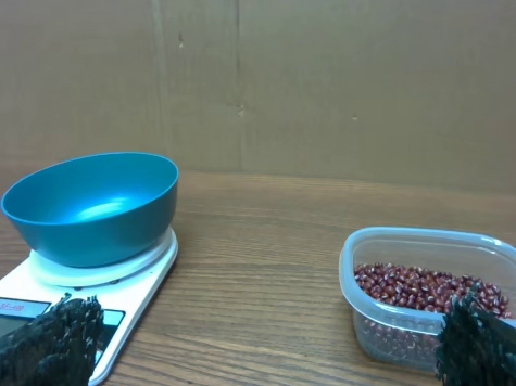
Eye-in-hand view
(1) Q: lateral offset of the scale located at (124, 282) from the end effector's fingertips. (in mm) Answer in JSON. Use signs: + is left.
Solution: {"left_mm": 147}
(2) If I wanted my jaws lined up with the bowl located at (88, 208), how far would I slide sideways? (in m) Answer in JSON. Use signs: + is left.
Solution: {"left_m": 0.227}
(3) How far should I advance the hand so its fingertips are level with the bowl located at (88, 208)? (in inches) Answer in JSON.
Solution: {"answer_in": 11.9}
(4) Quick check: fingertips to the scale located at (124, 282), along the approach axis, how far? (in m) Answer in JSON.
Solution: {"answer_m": 0.199}
